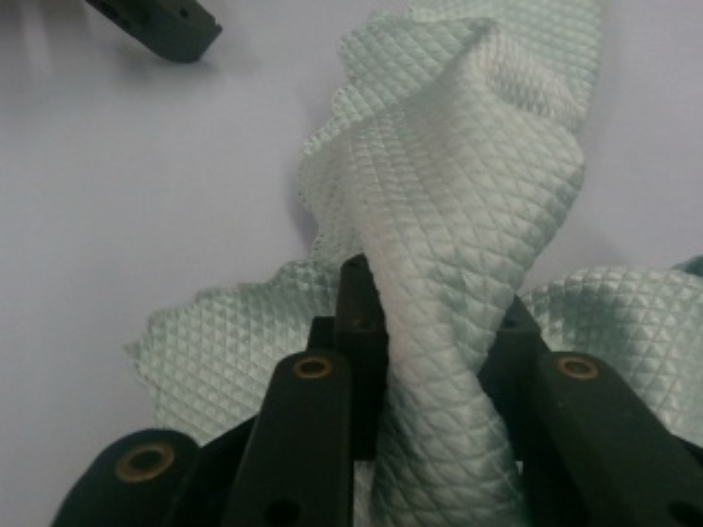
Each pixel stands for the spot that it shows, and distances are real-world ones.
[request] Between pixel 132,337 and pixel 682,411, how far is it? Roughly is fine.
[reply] roughly 5 inches
